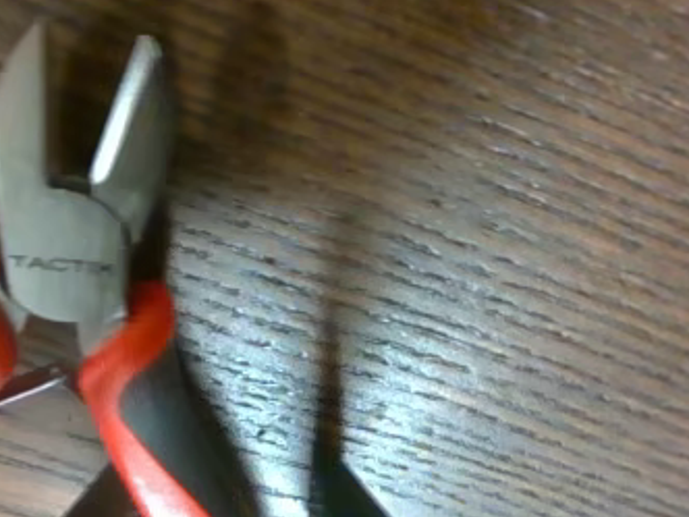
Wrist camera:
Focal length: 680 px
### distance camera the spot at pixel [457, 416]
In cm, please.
Approximately 9.5 cm.

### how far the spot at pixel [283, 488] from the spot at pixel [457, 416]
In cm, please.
Approximately 2.7 cm.

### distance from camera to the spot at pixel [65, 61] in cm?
Approximately 6.3 cm.

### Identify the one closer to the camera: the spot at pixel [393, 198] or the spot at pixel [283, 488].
The spot at pixel [393, 198].

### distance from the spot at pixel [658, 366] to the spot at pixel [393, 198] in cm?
Approximately 4.4 cm.

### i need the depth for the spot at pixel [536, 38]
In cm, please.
Approximately 6.9 cm.

